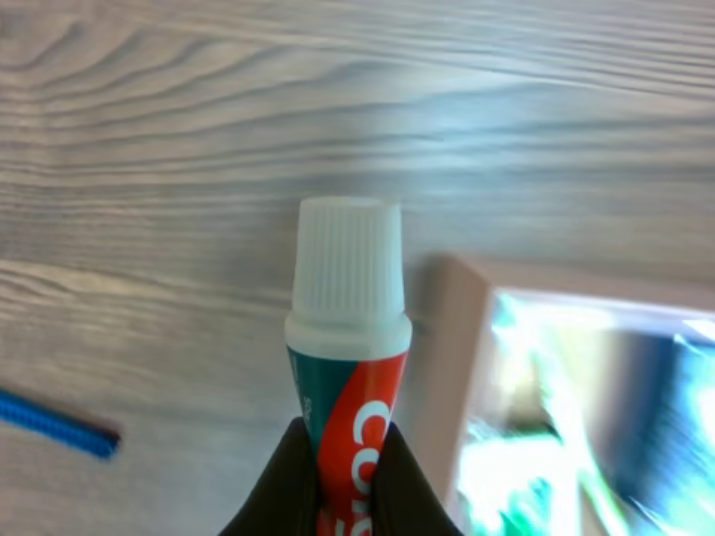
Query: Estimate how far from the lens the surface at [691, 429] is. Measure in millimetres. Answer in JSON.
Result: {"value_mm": 215}
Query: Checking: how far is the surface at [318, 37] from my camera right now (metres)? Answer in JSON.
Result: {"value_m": 0.229}
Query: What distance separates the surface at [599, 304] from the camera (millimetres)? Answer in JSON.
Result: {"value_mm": 252}
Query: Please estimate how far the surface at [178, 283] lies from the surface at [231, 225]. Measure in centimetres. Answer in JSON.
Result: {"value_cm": 4.2}
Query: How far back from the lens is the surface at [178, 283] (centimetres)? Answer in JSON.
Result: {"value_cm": 24.9}
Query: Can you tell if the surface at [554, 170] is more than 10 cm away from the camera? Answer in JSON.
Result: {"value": true}
